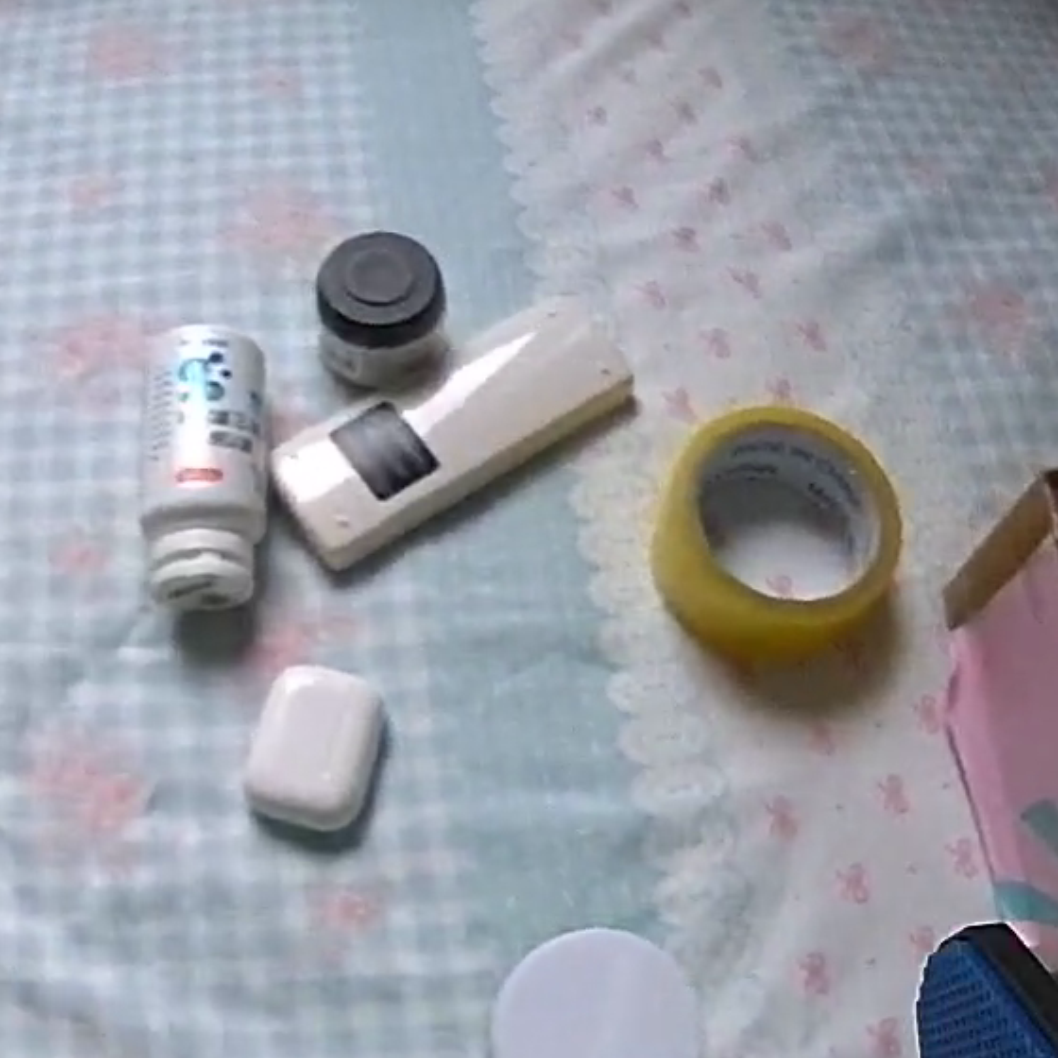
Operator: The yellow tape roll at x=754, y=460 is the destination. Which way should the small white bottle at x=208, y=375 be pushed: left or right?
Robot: right
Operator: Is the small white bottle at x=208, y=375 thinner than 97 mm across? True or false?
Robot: true
